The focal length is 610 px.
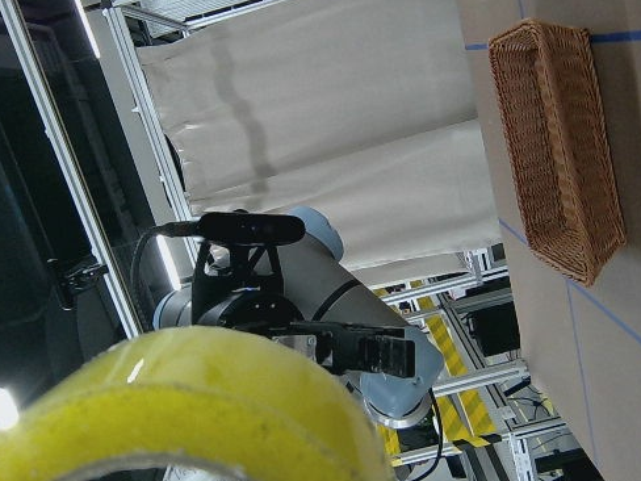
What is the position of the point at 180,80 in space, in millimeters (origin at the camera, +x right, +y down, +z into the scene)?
(-437, -499, 1890)

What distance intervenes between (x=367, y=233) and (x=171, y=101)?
75.1 centimetres

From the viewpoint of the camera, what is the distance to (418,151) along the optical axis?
1.902m

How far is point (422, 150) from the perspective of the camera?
1.900 m

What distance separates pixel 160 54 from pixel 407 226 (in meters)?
0.944

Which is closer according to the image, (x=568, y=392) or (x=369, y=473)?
(x=369, y=473)

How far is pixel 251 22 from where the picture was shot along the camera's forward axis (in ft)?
6.022

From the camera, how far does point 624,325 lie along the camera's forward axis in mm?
851

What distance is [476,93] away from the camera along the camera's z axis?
1321mm

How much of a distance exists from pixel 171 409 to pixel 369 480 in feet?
0.126

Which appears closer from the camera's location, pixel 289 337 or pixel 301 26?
pixel 289 337

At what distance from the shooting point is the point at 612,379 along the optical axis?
0.951 metres

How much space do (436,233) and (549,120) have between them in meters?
1.070

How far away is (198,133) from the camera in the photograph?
1938 mm

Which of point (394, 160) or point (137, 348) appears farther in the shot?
point (394, 160)

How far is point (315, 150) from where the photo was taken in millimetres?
1939

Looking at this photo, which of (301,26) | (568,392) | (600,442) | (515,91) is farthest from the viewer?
(301,26)

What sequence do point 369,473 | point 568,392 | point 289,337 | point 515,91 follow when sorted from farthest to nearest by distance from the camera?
point 568,392
point 515,91
point 289,337
point 369,473

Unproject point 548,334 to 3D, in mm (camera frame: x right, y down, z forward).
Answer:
(468, 193, 1246)

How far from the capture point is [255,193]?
1975 millimetres

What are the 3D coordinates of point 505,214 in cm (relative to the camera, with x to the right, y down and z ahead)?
(41.2, -5.7, 135.2)

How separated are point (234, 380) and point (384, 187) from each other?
1849 mm

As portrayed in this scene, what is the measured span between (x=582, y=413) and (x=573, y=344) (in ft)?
0.488
